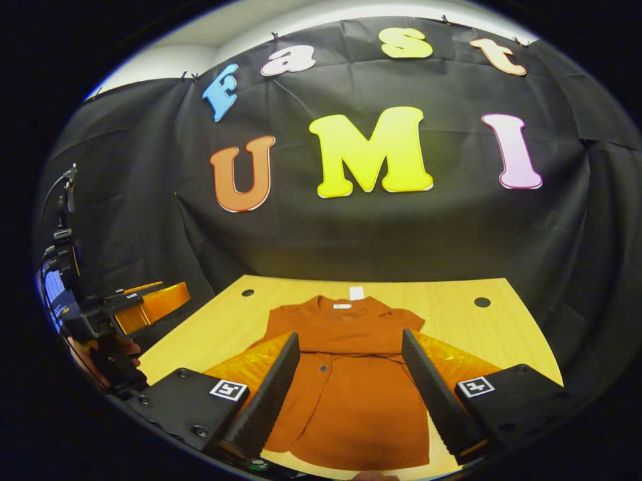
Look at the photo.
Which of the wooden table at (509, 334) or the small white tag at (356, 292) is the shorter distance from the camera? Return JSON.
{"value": "wooden table"}
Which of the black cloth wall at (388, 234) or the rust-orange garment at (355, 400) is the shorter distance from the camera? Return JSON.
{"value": "rust-orange garment"}
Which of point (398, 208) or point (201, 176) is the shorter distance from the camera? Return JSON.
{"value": "point (398, 208)"}
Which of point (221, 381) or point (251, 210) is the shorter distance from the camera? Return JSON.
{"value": "point (221, 381)"}
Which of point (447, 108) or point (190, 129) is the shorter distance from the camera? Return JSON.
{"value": "point (447, 108)"}
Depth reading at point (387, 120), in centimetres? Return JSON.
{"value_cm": 53.5}
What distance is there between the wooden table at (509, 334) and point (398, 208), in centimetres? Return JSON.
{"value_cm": 53.2}
